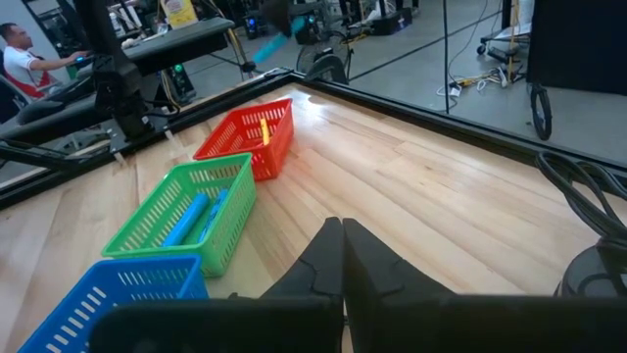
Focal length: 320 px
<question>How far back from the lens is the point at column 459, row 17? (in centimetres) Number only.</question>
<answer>413.6</answer>
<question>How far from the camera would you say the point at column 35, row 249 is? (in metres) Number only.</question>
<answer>0.448</answer>
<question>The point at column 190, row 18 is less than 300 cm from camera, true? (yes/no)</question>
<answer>yes</answer>
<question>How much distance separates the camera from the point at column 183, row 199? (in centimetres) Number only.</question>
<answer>40.8</answer>
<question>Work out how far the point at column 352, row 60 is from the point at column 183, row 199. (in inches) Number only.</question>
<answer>152.3</answer>
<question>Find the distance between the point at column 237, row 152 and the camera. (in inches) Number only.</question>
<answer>16.5</answer>
